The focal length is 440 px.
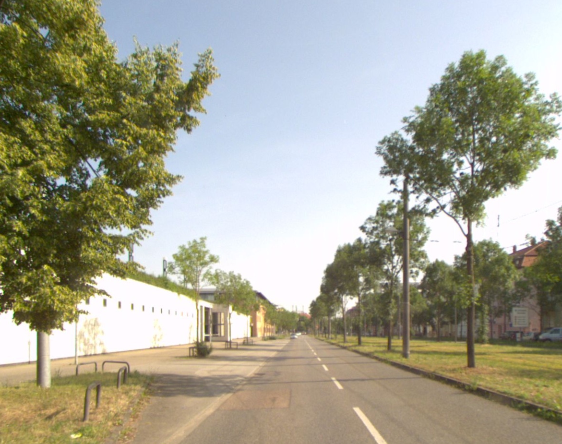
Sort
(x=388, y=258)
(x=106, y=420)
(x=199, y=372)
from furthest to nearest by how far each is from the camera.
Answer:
(x=388, y=258)
(x=199, y=372)
(x=106, y=420)

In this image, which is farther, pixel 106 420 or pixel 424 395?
pixel 424 395

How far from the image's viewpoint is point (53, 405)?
8797 millimetres

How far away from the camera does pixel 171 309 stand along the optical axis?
141 feet

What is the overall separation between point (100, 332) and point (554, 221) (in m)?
29.1

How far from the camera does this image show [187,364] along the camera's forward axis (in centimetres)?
2120

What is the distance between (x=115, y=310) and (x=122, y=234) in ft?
79.3

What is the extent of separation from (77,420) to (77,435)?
121 cm

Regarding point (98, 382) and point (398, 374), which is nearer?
point (98, 382)

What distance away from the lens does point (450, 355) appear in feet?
70.1

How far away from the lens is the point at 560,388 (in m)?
9.18

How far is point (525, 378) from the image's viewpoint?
1088 cm

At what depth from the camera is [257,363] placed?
22436 mm

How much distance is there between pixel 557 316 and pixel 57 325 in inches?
2753

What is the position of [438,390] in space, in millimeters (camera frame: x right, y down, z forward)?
(4020, 4208, 10275)

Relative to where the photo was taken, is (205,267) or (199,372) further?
(205,267)

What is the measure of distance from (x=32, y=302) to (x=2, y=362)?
1421 centimetres

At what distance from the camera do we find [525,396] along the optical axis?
7845 millimetres

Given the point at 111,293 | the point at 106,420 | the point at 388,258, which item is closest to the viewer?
the point at 106,420

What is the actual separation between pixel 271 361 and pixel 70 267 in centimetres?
1731

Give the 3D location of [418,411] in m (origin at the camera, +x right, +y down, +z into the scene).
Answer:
(2.68, 3.62, 7.80)

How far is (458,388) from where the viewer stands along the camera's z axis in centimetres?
1041

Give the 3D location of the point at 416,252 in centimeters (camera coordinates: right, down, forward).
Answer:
(760, 174, 2443)
